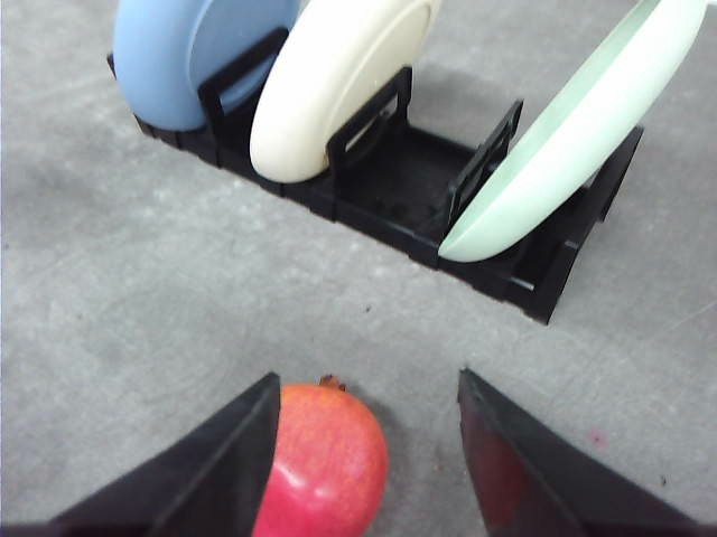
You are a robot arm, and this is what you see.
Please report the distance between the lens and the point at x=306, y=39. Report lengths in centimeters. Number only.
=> 27.1
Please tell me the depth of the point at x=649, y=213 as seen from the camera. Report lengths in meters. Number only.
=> 0.385
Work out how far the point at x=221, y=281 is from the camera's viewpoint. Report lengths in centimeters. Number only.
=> 37.0
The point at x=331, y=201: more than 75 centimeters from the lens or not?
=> no
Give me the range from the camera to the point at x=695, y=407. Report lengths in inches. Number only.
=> 11.6
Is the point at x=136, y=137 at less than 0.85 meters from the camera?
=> yes
